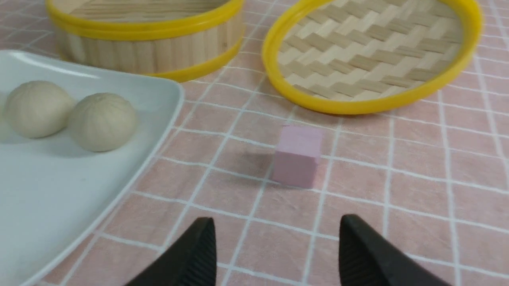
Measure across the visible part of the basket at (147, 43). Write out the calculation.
Actual size: about 20.4 cm
Opposite edges: (58, 41), (242, 41)
Size in the image = 242 - 58 = 184 px
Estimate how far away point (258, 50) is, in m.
0.459
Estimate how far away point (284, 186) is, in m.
0.290
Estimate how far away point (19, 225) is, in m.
0.253
